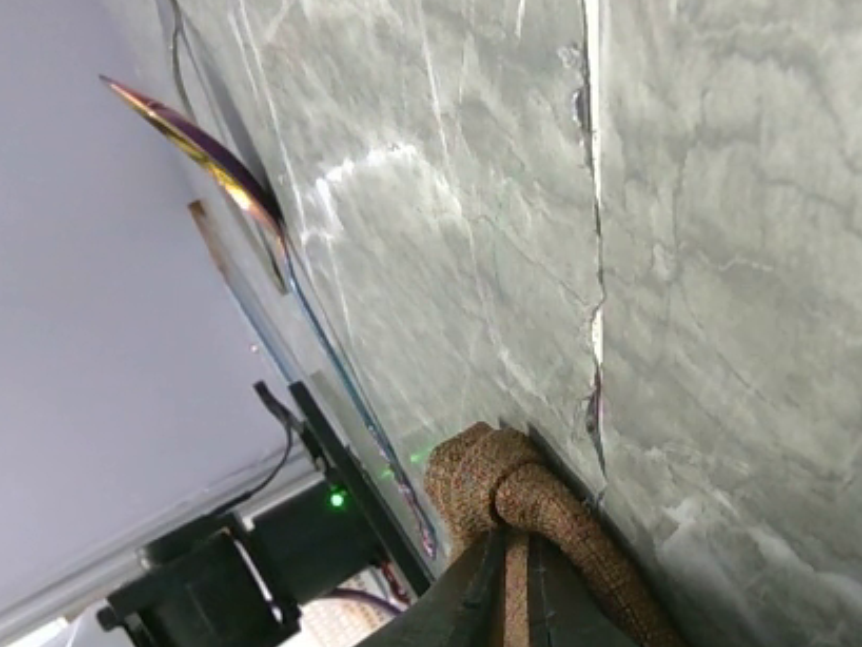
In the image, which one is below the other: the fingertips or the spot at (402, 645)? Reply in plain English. In the image, the spot at (402, 645) is below the fingertips.
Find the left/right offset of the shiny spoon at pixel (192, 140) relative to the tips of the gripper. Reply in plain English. 103 mm to the left, approximately.
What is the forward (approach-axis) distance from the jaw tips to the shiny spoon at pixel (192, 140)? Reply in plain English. Close to 150 mm.
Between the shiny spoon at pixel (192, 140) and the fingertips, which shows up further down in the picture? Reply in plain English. In the picture, the fingertips appear further down.
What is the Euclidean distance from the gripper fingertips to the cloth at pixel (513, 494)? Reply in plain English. Roughly 14 mm.
